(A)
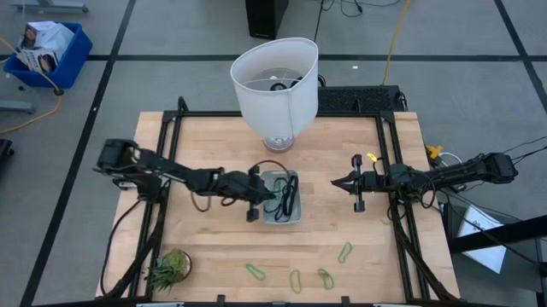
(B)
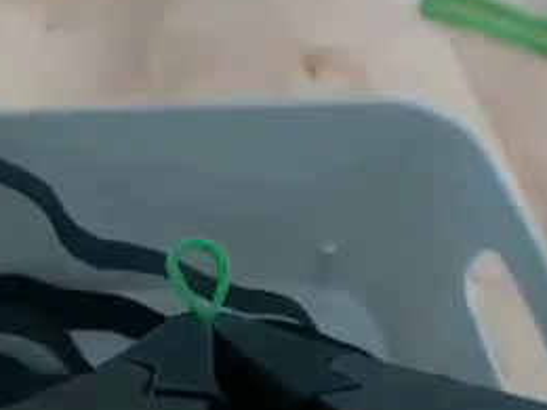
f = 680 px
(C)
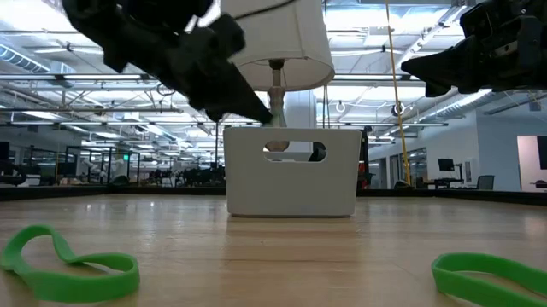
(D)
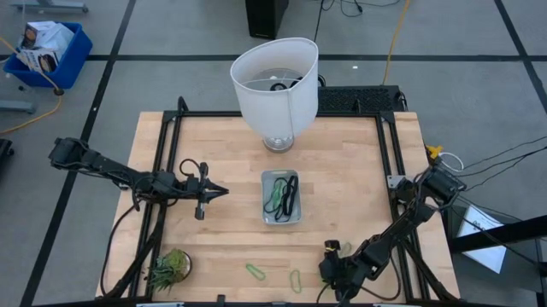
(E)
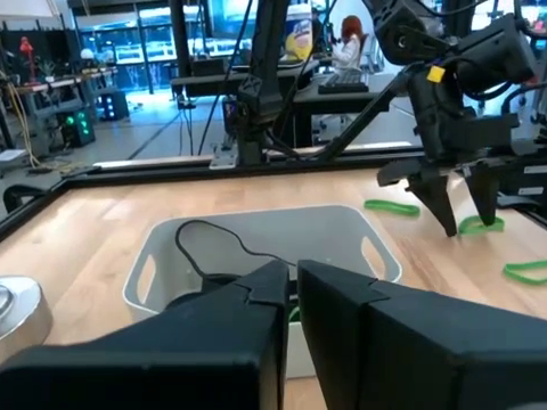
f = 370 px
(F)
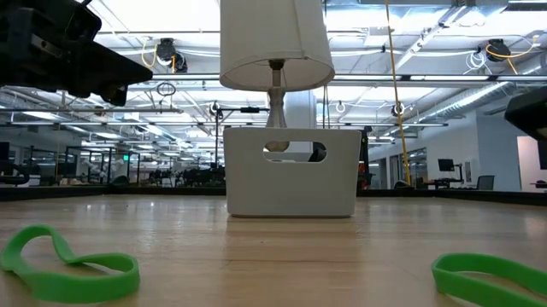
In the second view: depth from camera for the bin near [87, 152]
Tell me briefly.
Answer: It's 0.167 meters away.
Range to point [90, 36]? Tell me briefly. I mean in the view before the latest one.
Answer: It's roughly 3.801 meters from the lens.
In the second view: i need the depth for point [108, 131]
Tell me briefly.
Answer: Looks like 0.164 meters.
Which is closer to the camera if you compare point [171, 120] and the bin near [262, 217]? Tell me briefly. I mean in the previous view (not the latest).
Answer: The nearer one is the bin near [262, 217].
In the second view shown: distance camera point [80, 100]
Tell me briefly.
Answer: I'd say 0.267 meters.
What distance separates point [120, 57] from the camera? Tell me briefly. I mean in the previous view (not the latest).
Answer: Depth: 3.924 meters.
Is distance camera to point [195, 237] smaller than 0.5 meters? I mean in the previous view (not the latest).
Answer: Yes.
